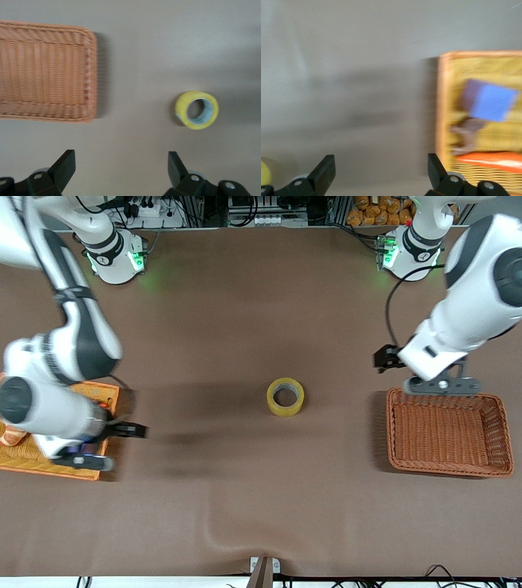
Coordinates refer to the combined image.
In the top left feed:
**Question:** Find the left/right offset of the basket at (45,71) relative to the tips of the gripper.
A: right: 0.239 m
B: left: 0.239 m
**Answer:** B

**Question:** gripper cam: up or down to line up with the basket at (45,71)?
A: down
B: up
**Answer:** B

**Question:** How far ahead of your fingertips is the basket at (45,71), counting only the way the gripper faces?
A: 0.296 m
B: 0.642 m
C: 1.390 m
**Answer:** A

